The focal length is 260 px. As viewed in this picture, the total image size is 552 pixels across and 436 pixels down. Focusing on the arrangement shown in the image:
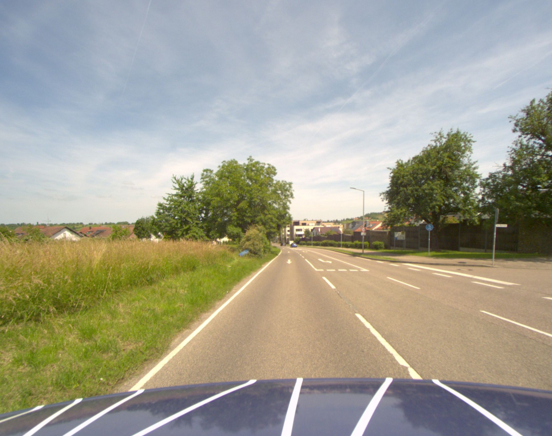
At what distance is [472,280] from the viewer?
10.7 metres

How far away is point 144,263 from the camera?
7.50 meters

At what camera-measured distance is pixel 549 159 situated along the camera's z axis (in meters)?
16.7

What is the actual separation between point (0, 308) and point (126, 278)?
114 inches

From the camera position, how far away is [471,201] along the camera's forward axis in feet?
77.6

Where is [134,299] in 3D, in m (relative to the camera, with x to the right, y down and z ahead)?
(-3.34, 1.97, 6.46)

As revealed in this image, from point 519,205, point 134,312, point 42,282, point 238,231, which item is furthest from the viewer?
point 238,231

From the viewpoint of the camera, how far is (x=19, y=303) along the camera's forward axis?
404 cm

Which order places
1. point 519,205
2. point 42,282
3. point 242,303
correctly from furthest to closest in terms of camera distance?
point 519,205
point 242,303
point 42,282

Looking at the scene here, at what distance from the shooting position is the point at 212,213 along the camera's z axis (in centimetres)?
3045

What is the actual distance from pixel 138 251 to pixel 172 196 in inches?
991

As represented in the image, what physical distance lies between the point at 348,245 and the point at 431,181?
99.3 feet

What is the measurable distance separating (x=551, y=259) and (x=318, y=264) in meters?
15.0

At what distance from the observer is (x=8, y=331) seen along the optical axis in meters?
4.00

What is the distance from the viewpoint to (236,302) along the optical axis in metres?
7.49

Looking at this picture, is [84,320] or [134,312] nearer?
[84,320]

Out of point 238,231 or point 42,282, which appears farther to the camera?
point 238,231

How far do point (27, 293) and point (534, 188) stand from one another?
25.4m

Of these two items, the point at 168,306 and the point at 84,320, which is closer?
the point at 84,320

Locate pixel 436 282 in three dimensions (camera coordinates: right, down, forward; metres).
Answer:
(6.75, 2.71, 10.28)

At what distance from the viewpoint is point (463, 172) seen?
24.4m

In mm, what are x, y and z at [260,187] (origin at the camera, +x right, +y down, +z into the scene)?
(-1590, -3369, 30917)

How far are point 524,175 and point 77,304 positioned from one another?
22850mm
